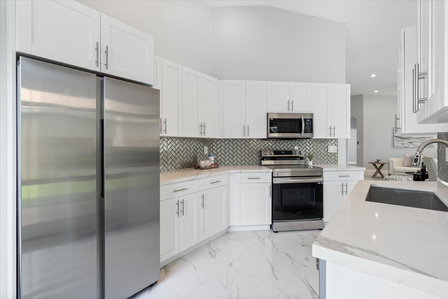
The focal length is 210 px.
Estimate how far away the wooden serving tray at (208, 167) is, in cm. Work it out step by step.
Opposite edges: (194, 168), (218, 166)
Physical size ~ 35.1 cm
Size in pixels = sqrt((218 - 194)**2 + (168 - 166)**2) = 24 px
Depth = focal length * physical size / size in pixels = 210 * 35.1 / 24 = 307.1 cm
